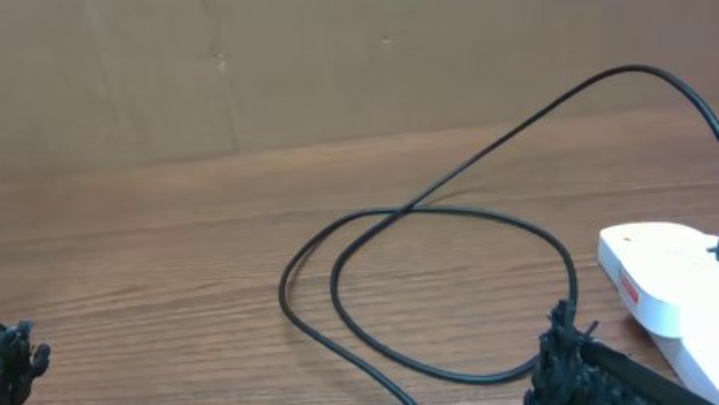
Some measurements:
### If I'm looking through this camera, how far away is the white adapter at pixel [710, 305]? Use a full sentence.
The camera is separated from the white adapter at pixel [710, 305] by 10 inches.

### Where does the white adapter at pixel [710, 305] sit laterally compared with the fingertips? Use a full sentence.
To be in line with the white adapter at pixel [710, 305], the fingertips should slide 8 inches right.

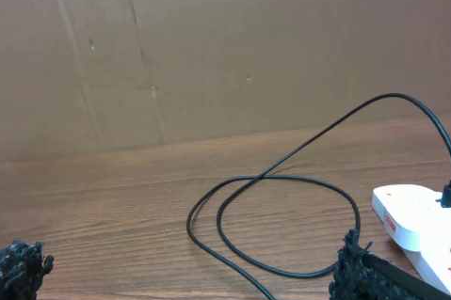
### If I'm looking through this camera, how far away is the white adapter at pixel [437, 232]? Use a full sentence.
The camera is separated from the white adapter at pixel [437, 232] by 10 inches.

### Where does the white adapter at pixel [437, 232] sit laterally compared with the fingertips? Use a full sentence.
To be in line with the white adapter at pixel [437, 232], the fingertips should slide 8 inches right.

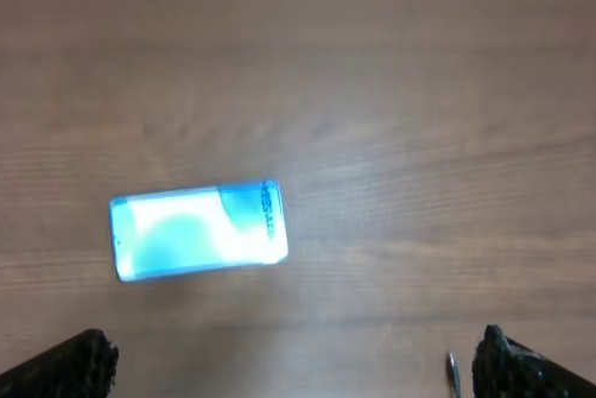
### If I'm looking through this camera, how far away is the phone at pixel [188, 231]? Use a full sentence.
The camera is separated from the phone at pixel [188, 231] by 14 inches.

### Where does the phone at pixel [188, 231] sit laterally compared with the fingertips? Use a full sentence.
To be in line with the phone at pixel [188, 231], the fingertips should slide 4 inches left.

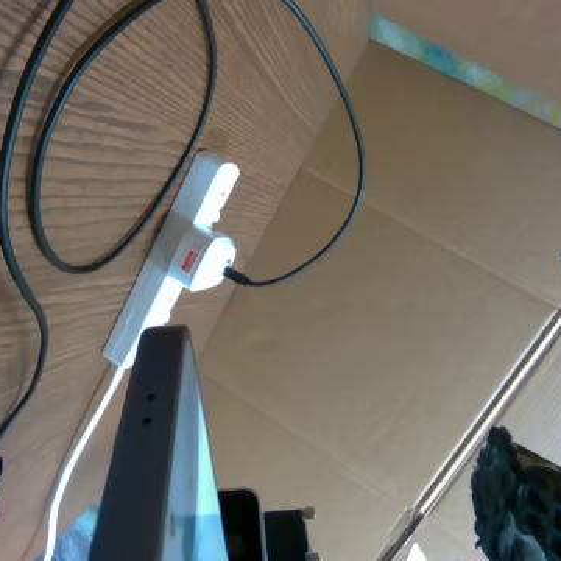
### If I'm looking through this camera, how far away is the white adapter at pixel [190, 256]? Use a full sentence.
The camera is separated from the white adapter at pixel [190, 256] by 16 inches.

